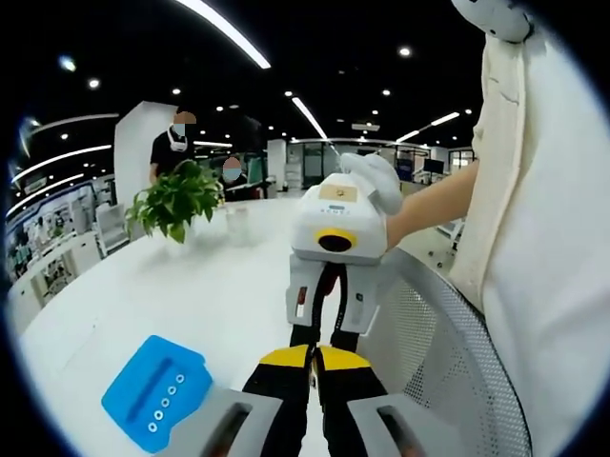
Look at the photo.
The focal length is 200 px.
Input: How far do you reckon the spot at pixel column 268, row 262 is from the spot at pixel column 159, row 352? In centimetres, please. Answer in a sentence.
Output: The Euclidean distance from the spot at pixel column 268, row 262 to the spot at pixel column 159, row 352 measures 40.2cm.
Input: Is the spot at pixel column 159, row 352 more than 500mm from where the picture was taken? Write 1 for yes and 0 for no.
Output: 0
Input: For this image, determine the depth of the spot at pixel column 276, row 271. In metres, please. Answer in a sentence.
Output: The depth of the spot at pixel column 276, row 271 is 0.531m.
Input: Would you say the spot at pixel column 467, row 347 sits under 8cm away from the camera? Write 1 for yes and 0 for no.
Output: 0
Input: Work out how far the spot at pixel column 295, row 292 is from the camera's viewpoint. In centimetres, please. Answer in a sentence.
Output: In camera coordinates, the spot at pixel column 295, row 292 has a depth of 17.0cm.
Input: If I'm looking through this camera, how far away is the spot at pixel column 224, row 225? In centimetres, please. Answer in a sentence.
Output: The camera is separated from the spot at pixel column 224, row 225 by 98.3cm.
